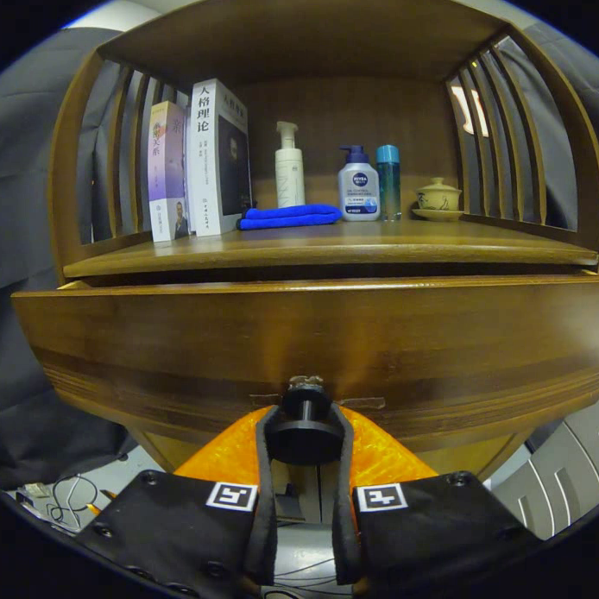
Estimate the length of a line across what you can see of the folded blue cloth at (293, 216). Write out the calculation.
Physical size ≈ 13.5 cm
Edges: (240, 220), (340, 213)
Size in the image = √((340 − 240)² + (220 − 213)²) = 100 px
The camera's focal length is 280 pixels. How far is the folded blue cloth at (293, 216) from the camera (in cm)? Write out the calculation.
Depth = focal length × physical size ÷ size in the image = 280 × 13.5 ÷ 100 = 37.8 cm
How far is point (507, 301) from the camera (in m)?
0.127
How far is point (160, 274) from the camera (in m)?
0.207
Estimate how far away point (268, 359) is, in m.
0.152
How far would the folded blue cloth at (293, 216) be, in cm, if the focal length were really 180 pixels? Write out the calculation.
Depth = focal length × physical size ÷ size in the image = 180 × 13.5 ÷ 100 = 24.3 cm
